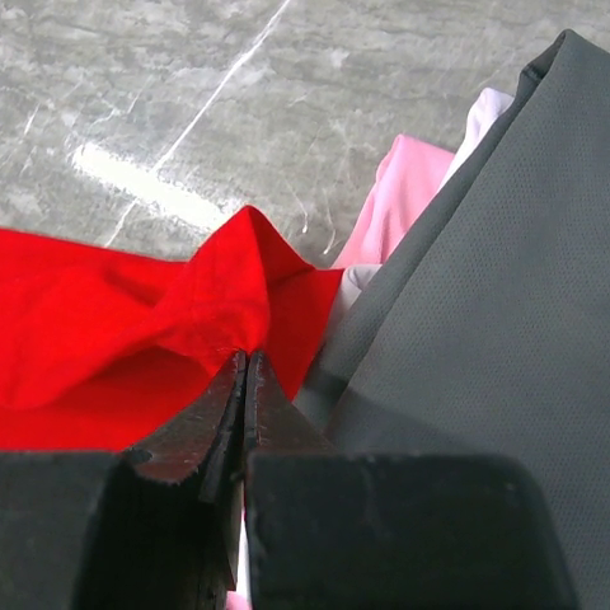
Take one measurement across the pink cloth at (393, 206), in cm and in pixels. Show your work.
Real size ~ 5.2 cm
Endpoints: (366, 262), (425, 143)
Size in the image = sqrt((425 - 366)**2 + (262 - 143)**2) = 133 px
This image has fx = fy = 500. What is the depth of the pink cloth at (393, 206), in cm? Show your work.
Distance from the camera = focal length * real size / size in the image = 500 * 5.2 / 133 = 19.5 cm
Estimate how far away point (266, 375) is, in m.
0.12
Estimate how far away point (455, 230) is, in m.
0.16
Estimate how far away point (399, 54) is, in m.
0.21
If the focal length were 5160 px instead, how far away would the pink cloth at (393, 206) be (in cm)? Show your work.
Distance from the camera = focal length * real size / size in the image = 5160 * 5.2 / 133 = 201.7 cm
